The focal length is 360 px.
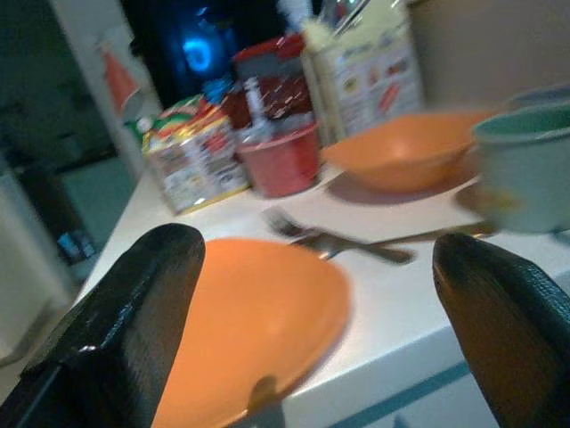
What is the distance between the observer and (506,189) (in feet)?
0.90

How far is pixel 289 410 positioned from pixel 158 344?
0.523 ft

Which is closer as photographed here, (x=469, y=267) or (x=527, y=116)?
(x=469, y=267)

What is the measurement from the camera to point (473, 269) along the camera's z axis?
3.25 inches

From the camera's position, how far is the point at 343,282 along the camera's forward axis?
26.5 centimetres

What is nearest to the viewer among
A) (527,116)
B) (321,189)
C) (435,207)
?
(527,116)

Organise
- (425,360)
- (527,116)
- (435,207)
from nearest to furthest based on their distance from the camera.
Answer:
1. (425,360)
2. (527,116)
3. (435,207)

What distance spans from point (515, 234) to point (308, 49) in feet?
1.23

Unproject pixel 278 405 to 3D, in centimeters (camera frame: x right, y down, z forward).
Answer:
(-0.6, 10.7, 20.2)

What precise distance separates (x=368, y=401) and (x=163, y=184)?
447mm

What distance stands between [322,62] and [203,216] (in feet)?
0.92

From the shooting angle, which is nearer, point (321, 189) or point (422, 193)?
point (422, 193)

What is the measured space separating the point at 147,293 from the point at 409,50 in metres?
0.56

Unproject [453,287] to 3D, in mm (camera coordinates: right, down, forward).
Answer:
(41, 19, 91)

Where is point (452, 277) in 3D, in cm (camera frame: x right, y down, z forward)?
(4.1, 1.6, 9.1)

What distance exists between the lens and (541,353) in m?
0.06

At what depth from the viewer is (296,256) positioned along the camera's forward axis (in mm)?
320

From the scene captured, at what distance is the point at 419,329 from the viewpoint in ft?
0.73

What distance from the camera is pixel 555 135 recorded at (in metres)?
0.24

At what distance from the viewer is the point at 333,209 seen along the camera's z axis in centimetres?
43.0

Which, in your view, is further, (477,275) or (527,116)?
(527,116)

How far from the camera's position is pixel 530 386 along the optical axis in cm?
6.5
